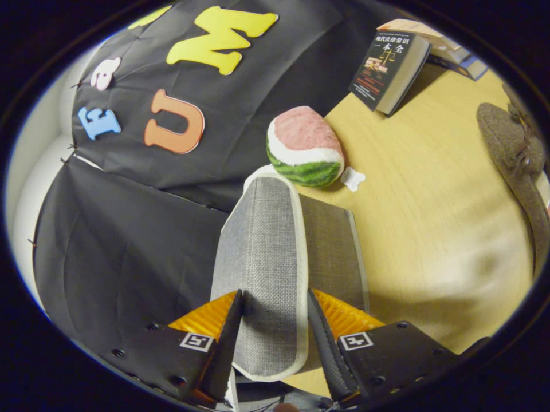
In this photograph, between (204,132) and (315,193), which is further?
(204,132)

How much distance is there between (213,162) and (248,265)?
76.3cm

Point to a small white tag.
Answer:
(352, 178)

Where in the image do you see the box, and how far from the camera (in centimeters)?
(335, 251), 22.7 centimeters

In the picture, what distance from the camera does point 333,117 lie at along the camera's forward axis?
0.500 metres

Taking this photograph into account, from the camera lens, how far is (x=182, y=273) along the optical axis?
2.579ft

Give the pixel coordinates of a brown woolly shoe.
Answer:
[517,154]

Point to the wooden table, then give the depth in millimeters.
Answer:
(436, 229), 161 millimeters

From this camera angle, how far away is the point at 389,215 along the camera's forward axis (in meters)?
0.242

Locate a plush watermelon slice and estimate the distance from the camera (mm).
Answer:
(305, 146), 321 mm

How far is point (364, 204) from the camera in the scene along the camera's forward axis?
0.975 feet

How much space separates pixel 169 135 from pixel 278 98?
0.511 meters

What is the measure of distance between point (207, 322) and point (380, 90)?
45.5cm

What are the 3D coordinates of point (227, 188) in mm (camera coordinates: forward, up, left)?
(932, 104, 245)

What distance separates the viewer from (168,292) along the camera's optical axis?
0.717 metres

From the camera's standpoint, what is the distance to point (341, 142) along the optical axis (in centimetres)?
42.3

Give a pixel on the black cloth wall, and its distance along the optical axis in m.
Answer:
[139,240], 0.756 m

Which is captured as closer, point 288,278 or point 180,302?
point 288,278

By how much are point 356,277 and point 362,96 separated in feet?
1.395

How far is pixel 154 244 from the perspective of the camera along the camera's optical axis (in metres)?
0.788

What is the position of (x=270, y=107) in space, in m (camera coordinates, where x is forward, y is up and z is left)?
(0.586, 0.412, 0.019)

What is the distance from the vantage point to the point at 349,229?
27.8 cm

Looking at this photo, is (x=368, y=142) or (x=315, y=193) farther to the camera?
(x=315, y=193)
